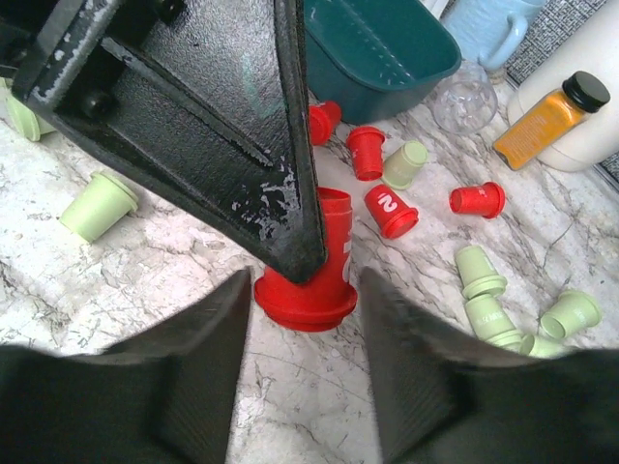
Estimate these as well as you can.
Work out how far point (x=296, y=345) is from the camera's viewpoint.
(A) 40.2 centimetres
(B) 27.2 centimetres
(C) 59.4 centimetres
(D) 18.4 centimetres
B
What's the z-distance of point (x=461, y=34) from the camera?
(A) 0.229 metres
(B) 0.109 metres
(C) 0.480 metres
C
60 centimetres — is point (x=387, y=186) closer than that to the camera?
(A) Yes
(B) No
A
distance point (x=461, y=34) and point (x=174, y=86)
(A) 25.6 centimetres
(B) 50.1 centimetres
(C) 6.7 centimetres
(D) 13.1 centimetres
B
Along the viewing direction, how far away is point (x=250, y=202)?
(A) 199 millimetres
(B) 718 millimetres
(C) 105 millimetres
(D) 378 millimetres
C
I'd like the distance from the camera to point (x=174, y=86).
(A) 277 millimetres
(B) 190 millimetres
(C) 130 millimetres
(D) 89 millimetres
D
